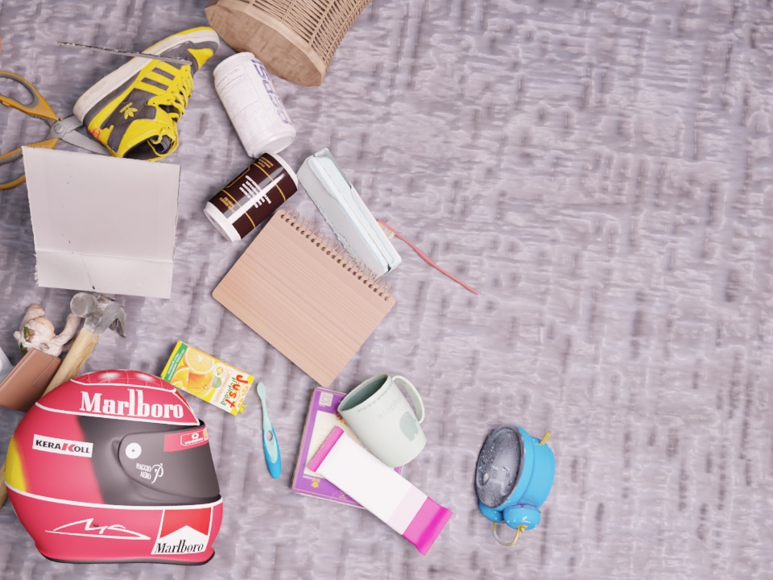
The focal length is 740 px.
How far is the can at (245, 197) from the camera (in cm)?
104.9
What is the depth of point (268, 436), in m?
1.024
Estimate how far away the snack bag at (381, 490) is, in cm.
98.9
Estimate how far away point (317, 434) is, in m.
1.003
